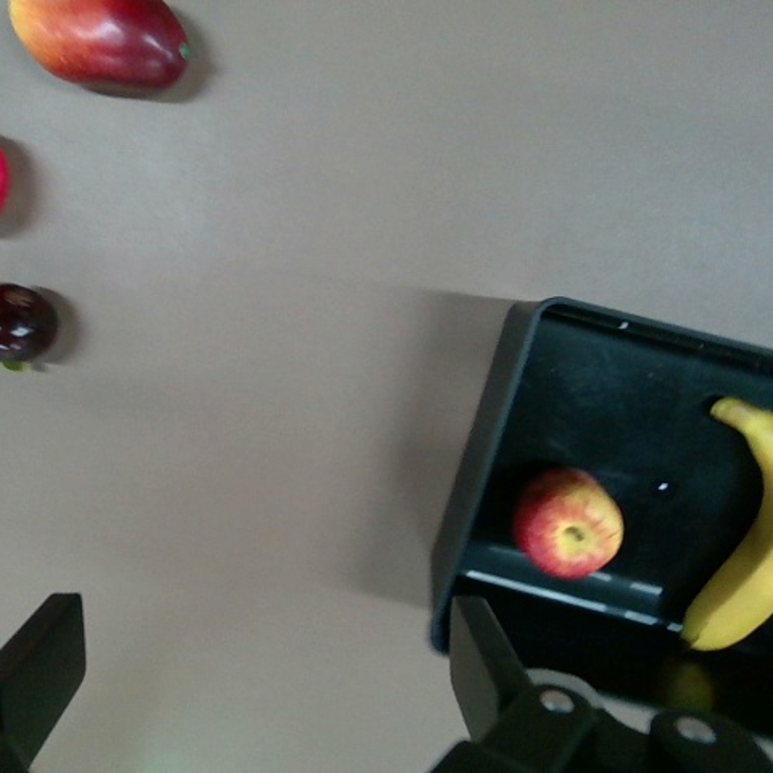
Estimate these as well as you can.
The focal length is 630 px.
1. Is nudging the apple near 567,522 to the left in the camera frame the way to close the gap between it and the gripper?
yes
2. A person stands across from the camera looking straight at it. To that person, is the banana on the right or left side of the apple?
left
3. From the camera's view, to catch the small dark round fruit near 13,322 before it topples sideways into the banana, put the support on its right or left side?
right
